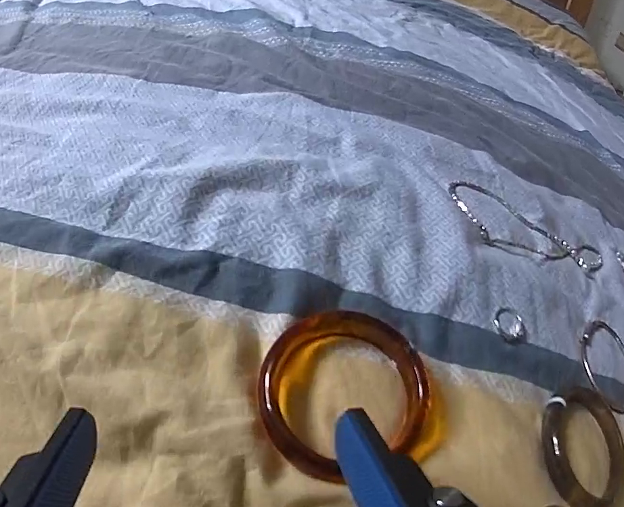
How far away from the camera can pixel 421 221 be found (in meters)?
0.254

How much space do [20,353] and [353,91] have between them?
0.339 meters

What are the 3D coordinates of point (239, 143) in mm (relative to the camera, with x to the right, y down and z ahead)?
(-46, -73, 268)

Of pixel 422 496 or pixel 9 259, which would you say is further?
pixel 9 259

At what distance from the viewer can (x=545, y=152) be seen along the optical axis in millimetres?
407

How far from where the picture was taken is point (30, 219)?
190mm

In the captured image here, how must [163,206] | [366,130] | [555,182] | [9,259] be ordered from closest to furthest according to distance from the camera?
[9,259], [163,206], [366,130], [555,182]

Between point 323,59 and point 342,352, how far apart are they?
1.114 feet

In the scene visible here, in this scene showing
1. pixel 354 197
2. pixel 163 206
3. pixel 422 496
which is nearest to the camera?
pixel 422 496

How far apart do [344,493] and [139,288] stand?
128mm

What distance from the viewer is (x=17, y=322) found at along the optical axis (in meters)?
0.151

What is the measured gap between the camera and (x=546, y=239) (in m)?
0.292

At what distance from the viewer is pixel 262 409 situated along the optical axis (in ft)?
0.514

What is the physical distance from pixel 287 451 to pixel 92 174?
0.630 ft

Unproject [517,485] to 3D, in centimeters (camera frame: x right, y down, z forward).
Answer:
(10.3, 10.1, 15.6)

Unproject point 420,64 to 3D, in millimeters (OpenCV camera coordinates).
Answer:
(149, -242, 486)

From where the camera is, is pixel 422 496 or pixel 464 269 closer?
pixel 422 496

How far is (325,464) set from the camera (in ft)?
0.477

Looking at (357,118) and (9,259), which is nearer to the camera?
(9,259)

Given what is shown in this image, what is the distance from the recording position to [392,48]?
1.678 feet

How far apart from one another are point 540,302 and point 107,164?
286mm

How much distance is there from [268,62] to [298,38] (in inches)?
4.19

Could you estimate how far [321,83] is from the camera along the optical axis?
36.6 centimetres
